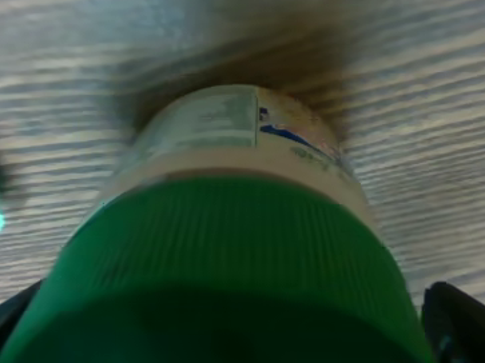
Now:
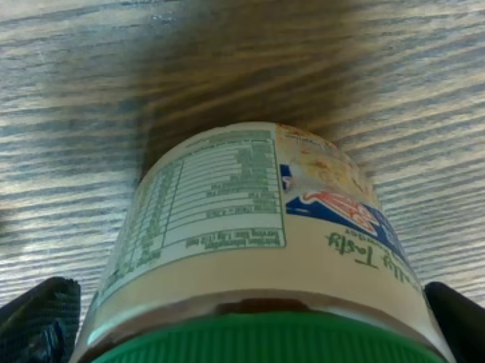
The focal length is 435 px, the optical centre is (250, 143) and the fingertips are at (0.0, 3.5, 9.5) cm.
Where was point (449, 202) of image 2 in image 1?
[412, 168]
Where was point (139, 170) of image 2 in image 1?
[135, 127]
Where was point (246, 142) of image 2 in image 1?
[234, 93]
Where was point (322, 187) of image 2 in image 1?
[292, 124]
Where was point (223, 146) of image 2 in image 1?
[215, 96]
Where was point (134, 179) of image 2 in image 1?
[130, 136]
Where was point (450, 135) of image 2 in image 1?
[410, 103]
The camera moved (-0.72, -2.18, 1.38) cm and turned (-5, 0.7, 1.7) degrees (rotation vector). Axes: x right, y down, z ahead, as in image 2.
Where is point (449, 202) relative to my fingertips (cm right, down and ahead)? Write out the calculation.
Same point in image 1: (412, 168)
Lens distortion: small
Corrected for the turn = (412, 168) rotated by (5, -0.7, -1.7) degrees = (406, 125)
Disparity in y = 125 - 202 = -77 px
Pixels from centre = 125 - 143 = -18 px
Depth = (focal length * move down - pixels from centre * move ahead) / disparity = (435 * (-2.18) - (-18) * 1.38) / (-77) = (-948.3 - (-24.84)) / (-77) = -923.46 / (-77) = 12.0 cm
Right of the camera = (x - centre x) * depth / focal length = (449 - 250) * 12.0 / 435 = 5.5 cm
Down from the camera = (y - centre y) * depth / focal length = (202 - 143) * 12.0 / 435 = 1.6 cm
Offset = (right, down, depth) - fingertips = (5.5, 1.6, 12.0) - (0.0, 3.5, 9.5) = (5.5, -1.9, 2.5) cm
Between the fingers? no
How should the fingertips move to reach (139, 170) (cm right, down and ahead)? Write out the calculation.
Same point in image 1: (135, 127)
Lens distortion: small
Corrected for the turn = (135, 127) rotated by (5, -0.7, -1.7) degrees = (128, 92)
Disparity in y = 92 - 170 = -78 px
Pixels from centre = 92 - 143 = -51 px
Depth = (focal length * move down - pixels from centre * move ahead) / disparity = (435 * (-2.18) - (-51) * 1.38) / (-78) = (-948.3 - (-70.38)) / (-78) = -877.92 / (-78) = 11.3 cm
Right of the camera = (x - centre x) * depth / focal length = (139 - 250) * 11.3 / 435 = -2.9 cm
Down from the camera = (y - centre y) * depth / focal length = (170 - 143) * 11.3 / 435 = 0.7 cm
Offset = (right, down, depth) - fingertips = (-2.9, 0.7, 11.3) - (0.0, 3.5, 9.5) = (-2.9, -2.8, 1.8) cm
Between the fingers? no
